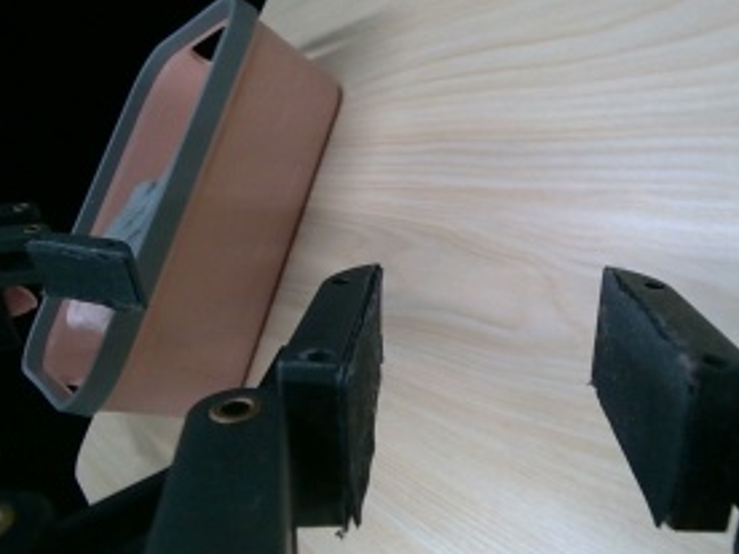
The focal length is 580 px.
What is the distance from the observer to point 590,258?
20.8 centimetres

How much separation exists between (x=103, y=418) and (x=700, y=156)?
0.537m

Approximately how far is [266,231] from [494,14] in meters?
0.186

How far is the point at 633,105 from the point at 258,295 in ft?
0.812

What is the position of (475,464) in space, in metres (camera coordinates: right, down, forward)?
(0.041, 0.071, 0.220)

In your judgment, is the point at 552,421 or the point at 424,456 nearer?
the point at 552,421

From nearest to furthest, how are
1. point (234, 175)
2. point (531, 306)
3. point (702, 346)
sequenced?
point (702, 346) → point (531, 306) → point (234, 175)

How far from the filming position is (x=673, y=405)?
0.070 metres

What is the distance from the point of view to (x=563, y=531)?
0.183 m

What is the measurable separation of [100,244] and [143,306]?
25 mm

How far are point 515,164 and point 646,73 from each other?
65 mm

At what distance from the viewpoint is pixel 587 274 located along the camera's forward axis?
207mm

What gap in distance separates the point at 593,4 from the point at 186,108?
37.0cm

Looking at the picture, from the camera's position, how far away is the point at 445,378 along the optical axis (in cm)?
24.6

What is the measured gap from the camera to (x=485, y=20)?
0.308 m

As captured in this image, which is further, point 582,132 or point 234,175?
point 234,175

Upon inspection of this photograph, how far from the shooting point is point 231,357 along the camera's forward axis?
0.368 metres

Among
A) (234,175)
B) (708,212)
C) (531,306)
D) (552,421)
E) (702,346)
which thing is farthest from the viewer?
(234,175)

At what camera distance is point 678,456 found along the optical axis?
0.225ft

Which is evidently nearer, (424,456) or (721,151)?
(721,151)

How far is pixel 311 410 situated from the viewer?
0.226 feet

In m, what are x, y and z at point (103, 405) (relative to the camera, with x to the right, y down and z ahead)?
(-0.141, 0.069, 0.329)

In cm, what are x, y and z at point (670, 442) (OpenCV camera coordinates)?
(3.8, 2.1, 7.0)
